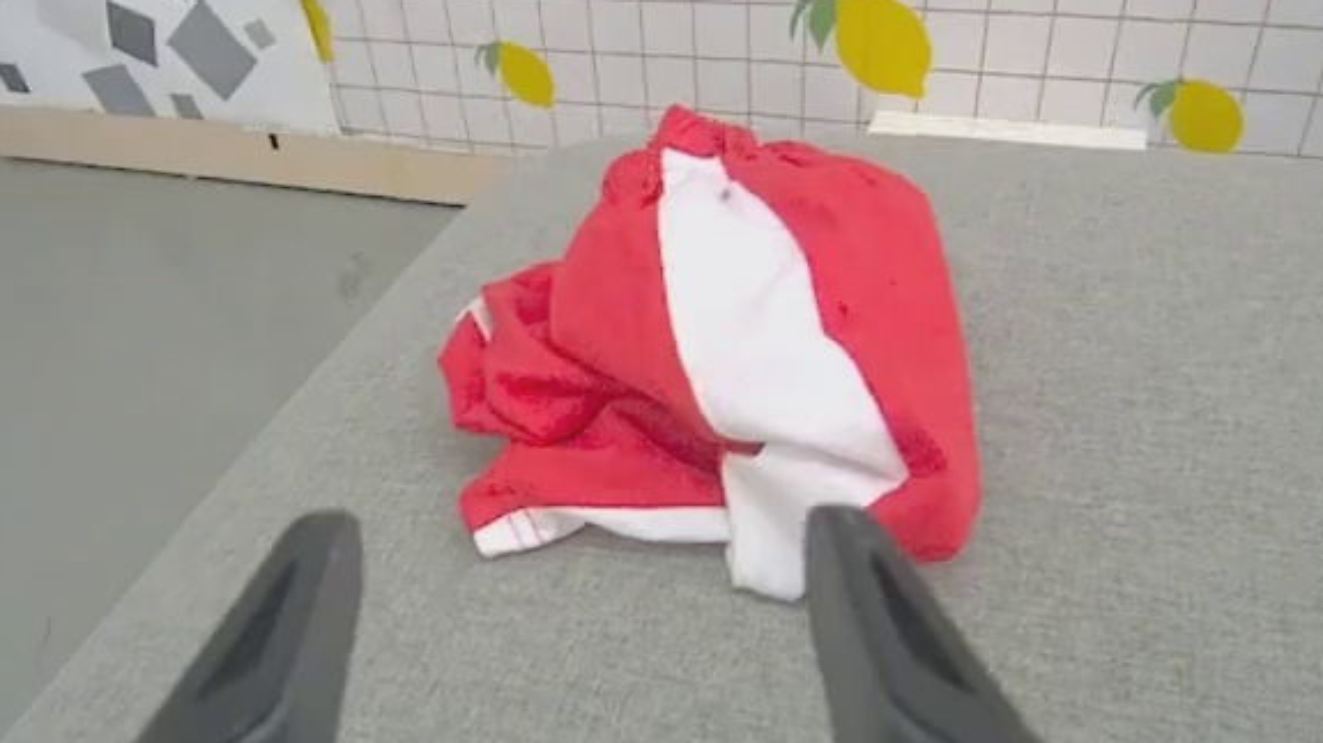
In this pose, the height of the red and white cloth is 6cm.
